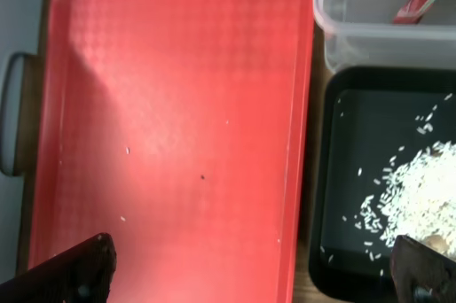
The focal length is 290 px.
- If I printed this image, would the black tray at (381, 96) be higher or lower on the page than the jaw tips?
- The black tray at (381, 96) is higher in the image.
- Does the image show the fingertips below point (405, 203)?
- Yes.
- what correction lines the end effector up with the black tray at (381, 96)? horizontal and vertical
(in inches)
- Roughly 4.4 inches to the right and 0.1 inches up.
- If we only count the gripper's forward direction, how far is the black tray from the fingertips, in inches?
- 6.9 inches in the pointing direction.
